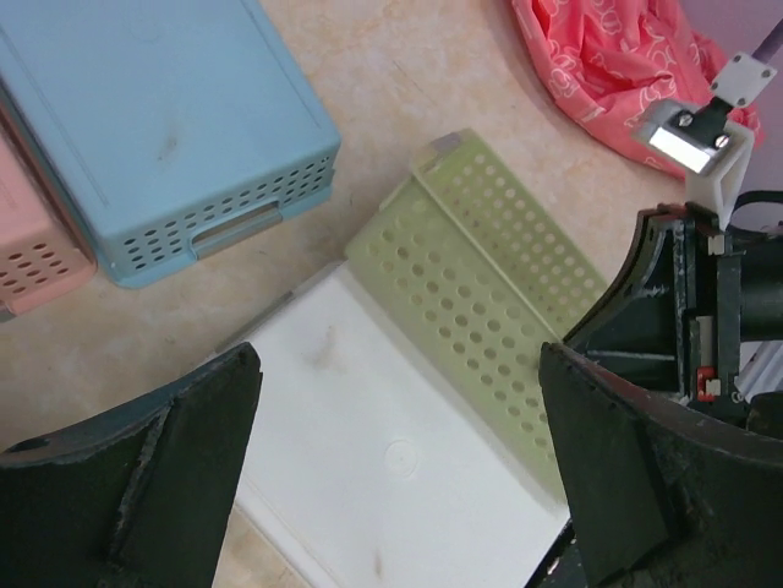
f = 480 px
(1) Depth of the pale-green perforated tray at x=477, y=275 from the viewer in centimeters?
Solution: The depth is 30.9 centimetres.
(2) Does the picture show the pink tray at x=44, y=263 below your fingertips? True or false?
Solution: False.
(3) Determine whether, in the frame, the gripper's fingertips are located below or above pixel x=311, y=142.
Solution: In the frame, the gripper's fingertips are below pixel x=311, y=142.
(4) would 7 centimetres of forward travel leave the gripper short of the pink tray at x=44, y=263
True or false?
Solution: true
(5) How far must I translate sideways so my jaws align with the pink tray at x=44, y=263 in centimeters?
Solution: 24.6 centimetres left or so.
